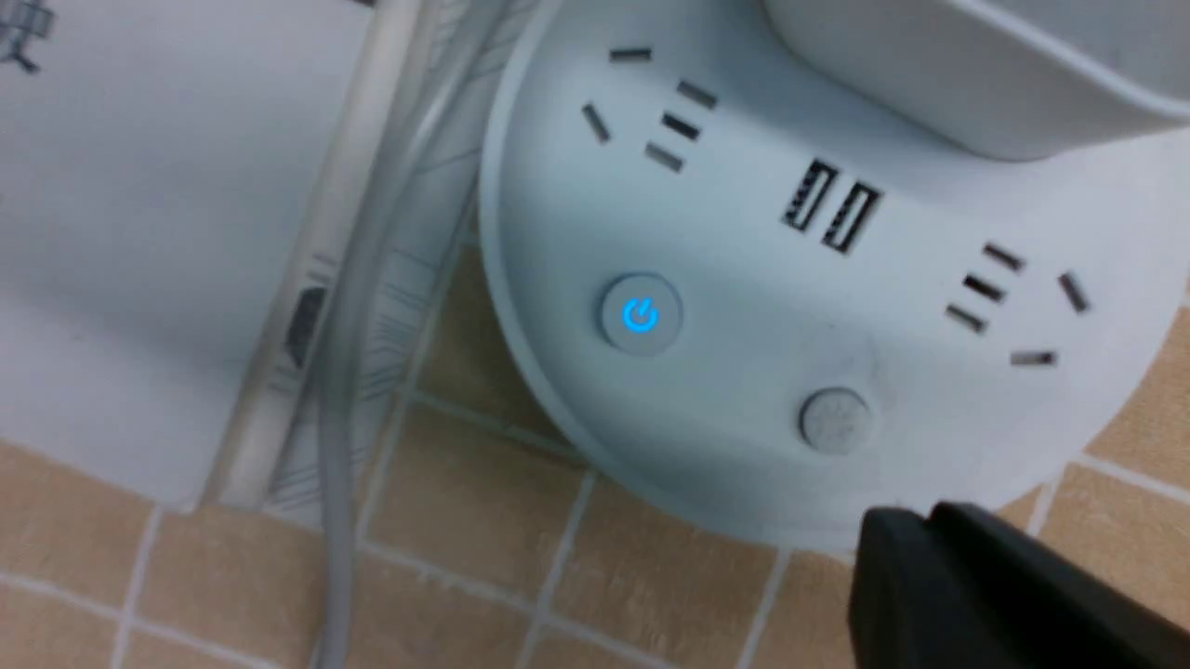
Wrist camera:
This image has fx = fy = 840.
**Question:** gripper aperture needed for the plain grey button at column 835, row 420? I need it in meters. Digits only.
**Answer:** 0.014

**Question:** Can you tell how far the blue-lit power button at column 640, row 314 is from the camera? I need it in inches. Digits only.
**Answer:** 6.2

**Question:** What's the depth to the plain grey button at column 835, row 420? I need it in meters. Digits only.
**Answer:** 0.158

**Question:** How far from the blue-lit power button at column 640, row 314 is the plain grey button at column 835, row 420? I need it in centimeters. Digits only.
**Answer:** 4.2

